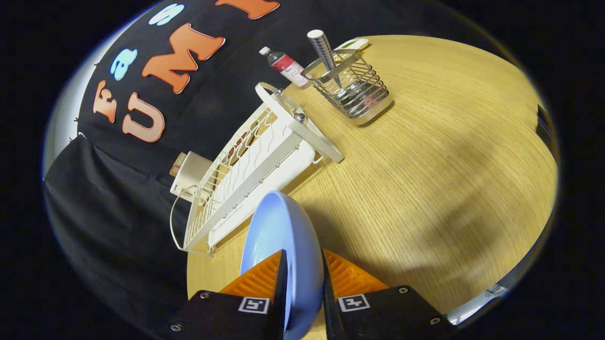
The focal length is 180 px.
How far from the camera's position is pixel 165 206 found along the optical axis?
793 mm

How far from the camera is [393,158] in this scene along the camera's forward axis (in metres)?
0.175

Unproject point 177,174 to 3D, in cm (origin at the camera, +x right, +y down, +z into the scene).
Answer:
(-43.4, 1.1, 50.9)

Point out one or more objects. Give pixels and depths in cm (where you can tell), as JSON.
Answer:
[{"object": "checked handle", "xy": [321, 47]}, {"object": "table", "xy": [433, 156], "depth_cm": 13.8}, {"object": "plate", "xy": [283, 237]}, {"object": "rack", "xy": [250, 168]}]

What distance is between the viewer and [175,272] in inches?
24.95

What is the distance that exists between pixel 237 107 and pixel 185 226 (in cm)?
81.3

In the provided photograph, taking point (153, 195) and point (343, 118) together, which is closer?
point (343, 118)

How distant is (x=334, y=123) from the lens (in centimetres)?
29.8

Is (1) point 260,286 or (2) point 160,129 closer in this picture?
(1) point 260,286

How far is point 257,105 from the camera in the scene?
0.713 m

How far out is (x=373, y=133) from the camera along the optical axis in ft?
0.716

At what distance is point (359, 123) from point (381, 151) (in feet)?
0.193

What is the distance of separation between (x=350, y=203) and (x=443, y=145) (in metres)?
0.123

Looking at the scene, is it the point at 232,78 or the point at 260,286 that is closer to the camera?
the point at 260,286

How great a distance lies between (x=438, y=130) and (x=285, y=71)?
0.414m

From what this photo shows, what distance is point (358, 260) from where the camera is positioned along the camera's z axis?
0.133 metres

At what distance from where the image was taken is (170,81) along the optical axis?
0.514 meters

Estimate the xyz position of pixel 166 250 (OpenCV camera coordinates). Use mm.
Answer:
(-762, 503, 673)
